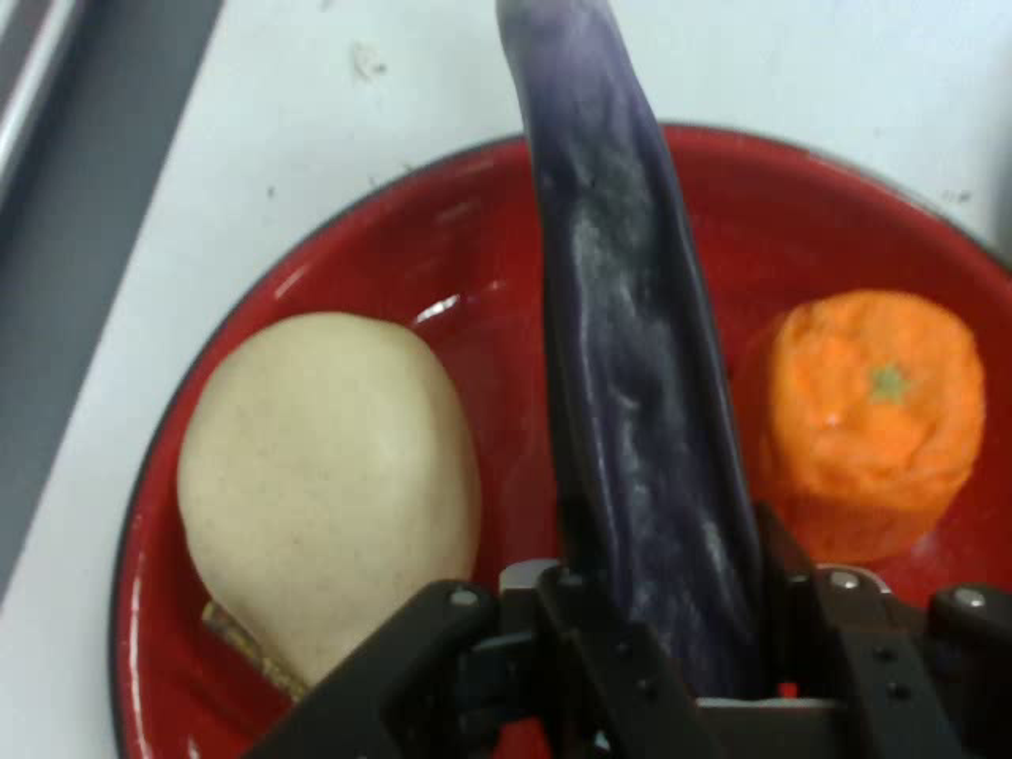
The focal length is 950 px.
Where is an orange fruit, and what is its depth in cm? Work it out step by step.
Location: (860, 419)
Endpoints: (763, 409), (981, 446)
Apparent span = sqrt((981 - 763)**2 + (446 - 409)**2) = 221 px
Actual span ~ 4.7 cm
Distance from the camera = focal length * actual span / apparent span = 950 * 4.7 / 221 = 20.2 cm
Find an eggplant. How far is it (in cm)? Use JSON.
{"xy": [642, 396], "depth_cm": 16.3}
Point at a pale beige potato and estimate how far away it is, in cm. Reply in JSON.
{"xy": [323, 475], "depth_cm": 20.4}
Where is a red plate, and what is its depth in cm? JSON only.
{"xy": [317, 260], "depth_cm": 25.3}
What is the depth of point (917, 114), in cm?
29.1
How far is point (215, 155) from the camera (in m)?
0.313
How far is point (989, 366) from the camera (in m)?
0.241
